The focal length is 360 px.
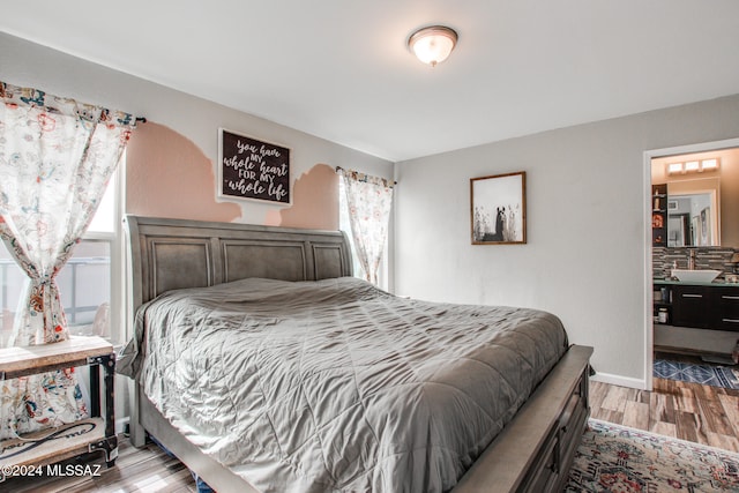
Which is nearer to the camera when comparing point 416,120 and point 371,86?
point 371,86

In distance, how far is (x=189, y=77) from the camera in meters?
2.58

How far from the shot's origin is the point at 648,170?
3219mm

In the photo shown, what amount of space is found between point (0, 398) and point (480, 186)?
422 centimetres

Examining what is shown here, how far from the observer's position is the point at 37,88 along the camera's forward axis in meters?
2.13

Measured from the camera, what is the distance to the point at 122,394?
8.07 feet

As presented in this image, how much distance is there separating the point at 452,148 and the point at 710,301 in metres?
3.24

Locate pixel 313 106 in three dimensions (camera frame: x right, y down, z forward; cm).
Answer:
(-48, -120, 312)

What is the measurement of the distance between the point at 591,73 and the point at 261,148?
2.63 m

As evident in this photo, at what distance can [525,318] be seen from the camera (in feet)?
7.16

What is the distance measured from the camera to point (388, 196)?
470 cm

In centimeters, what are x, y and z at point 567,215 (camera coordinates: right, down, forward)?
(197, -31, 363)

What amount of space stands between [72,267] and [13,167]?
2.10 ft

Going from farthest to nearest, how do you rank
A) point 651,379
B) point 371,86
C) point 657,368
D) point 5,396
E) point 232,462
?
point 657,368
point 651,379
point 371,86
point 5,396
point 232,462

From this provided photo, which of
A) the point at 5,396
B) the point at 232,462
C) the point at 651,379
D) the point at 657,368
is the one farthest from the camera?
the point at 657,368

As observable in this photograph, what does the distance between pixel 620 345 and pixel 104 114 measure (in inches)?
175

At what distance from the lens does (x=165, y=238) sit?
2490mm

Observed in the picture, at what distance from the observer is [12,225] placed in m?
2.02

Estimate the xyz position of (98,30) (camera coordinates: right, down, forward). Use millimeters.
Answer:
(-1518, -1211, 2043)

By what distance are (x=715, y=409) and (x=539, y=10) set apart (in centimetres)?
320

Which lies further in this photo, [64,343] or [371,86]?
[371,86]

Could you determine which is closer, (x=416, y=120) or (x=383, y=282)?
(x=416, y=120)

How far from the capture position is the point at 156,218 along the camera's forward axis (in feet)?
8.14
